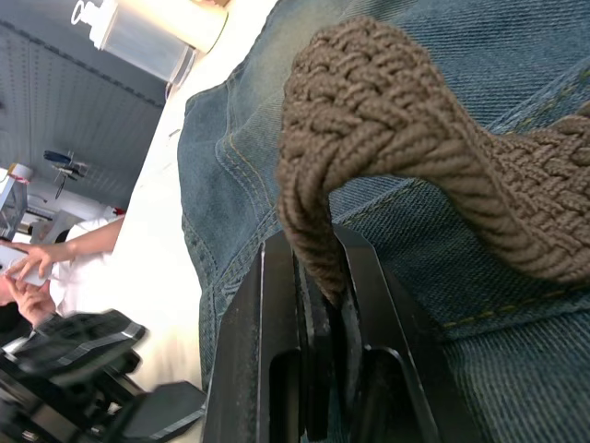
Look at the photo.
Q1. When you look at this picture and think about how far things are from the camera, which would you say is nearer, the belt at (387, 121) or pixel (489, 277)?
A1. The belt at (387, 121), by the look of it.

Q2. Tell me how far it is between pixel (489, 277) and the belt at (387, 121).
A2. 1.9 inches

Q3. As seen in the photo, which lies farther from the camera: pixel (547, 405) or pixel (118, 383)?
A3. Pixel (118, 383) is deeper.

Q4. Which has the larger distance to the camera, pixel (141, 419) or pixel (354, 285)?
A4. Pixel (141, 419) lies farther out.

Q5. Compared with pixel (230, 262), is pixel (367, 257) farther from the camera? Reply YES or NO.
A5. NO.

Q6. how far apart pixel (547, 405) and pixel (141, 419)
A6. I get 6.7 inches.

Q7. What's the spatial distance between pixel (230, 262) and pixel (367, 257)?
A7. They're about 4.5 inches apart.

